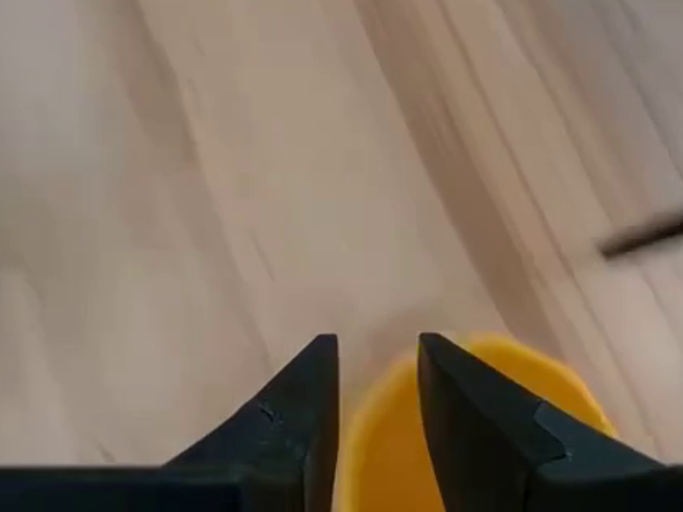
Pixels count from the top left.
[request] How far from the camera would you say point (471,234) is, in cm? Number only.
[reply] 27.7
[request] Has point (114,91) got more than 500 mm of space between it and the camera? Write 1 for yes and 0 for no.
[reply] 0
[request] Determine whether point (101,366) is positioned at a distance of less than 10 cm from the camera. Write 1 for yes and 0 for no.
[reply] 0
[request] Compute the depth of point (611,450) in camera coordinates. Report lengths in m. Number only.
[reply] 0.062
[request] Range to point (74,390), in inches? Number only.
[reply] 9.0
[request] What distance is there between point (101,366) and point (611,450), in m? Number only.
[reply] 0.220
